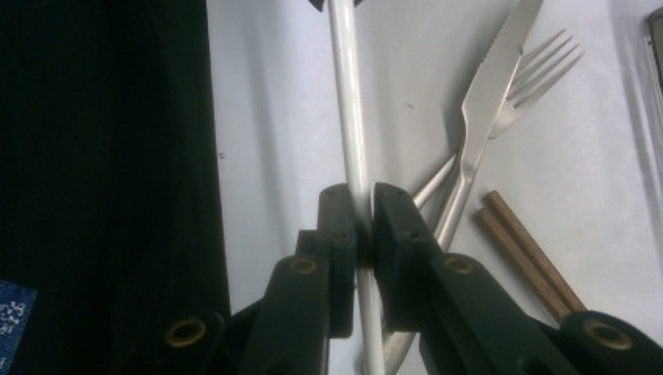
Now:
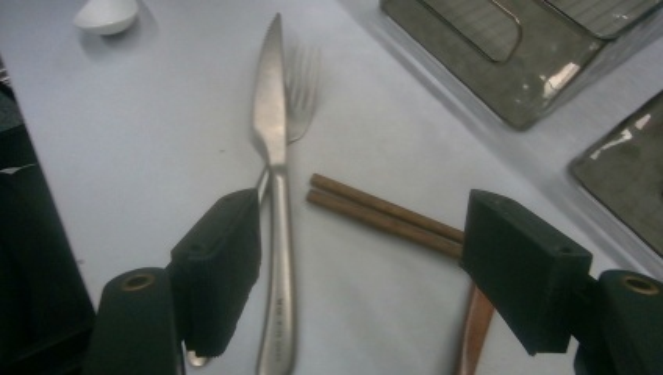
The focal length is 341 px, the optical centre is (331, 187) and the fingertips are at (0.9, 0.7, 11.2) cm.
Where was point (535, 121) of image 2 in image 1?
out of view
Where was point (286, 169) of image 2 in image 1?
[475, 172]
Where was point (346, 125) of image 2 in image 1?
[544, 149]
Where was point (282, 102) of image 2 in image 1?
[503, 92]
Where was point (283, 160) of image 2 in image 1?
[477, 161]
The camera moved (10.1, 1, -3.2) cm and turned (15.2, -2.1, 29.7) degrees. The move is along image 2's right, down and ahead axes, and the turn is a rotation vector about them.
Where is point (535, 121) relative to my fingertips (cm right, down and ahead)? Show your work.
In image 1: out of view, so can't triangulate
Depth by eye ≈ 21.2 cm
Right of the camera ≈ 12.8 cm
Down from the camera ≈ -4.2 cm
From the fingertips = (right, down, depth) - fingertips = (12.8, -4.2, 21.2) - (0.9, 0.7, 11.2) = (11.9, -4.9, 10.0) cm
Between the fingers? no
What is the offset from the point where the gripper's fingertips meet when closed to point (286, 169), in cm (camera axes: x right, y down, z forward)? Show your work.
In image 1: (475, 172)
Lens distortion: small
With the camera's turn undone = (475, 172) rotated by (-15.2, 2.1, -29.7) degrees = (485, 186)
Disparity in x = 485 - 286 = 199 px
Pixels from centre = 485 - 331 = 154 px
Depth = (focal length * move right - pixels from centre * move ahead) / disparity = (341 * 10.1 - 154 * (-3.2)) / 199 = (3444.1 - (-492.8)) / 199 = 3936.9 / 199 = 19.8 cm
Right of the camera = (x - centre x) * depth / focal length = (286 - 331) * 19.8 / 341 = -2.6 cm
Down from the camera = (y - centre y) * depth / focal length = (169 - 187) * 19.8 / 341 = -1.0 cm
From the fingertips = (right, down, depth) - fingertips = (-2.6, -1.0, 19.8) - (0.9, 0.7, 11.2) = (-3.5, -1.7, 8.6) cm
Between the fingers? no
